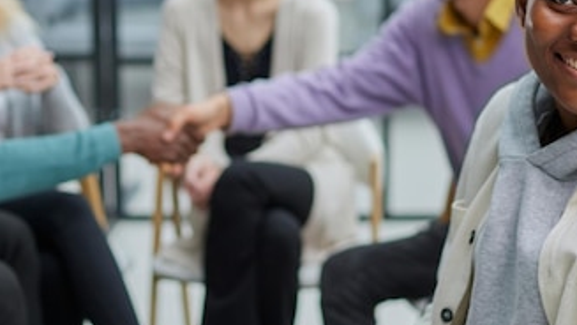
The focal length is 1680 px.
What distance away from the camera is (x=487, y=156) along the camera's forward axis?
2.14 m

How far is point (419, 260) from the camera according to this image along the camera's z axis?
3276 mm

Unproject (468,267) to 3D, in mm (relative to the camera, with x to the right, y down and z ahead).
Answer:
(222, 130, 2078)

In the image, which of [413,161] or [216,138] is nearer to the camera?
[216,138]

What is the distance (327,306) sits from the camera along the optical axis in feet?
10.5

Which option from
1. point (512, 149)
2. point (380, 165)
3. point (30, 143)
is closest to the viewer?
point (512, 149)

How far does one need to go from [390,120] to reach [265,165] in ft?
7.04

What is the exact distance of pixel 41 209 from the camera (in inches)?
144

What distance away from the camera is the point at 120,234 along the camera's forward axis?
18.8 ft

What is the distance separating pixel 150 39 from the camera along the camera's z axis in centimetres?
569

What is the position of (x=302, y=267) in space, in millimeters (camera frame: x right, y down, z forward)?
(30, 227, 3634)

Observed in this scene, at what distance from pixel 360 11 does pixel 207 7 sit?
157 centimetres

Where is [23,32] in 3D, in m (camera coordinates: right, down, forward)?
(-0.66, -0.32, 4.19)

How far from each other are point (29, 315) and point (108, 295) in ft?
0.74

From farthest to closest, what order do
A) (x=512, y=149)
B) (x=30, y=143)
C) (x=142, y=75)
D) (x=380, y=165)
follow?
(x=142, y=75), (x=380, y=165), (x=30, y=143), (x=512, y=149)

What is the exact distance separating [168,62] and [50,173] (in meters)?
1.01

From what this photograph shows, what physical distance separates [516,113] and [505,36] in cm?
132

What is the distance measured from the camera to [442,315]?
82.7 inches

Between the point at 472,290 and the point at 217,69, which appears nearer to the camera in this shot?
the point at 472,290

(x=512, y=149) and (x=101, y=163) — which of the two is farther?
(x=101, y=163)

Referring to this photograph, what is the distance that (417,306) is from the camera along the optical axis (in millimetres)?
3366

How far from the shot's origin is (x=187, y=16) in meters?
4.18

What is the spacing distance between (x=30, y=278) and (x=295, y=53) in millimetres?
970
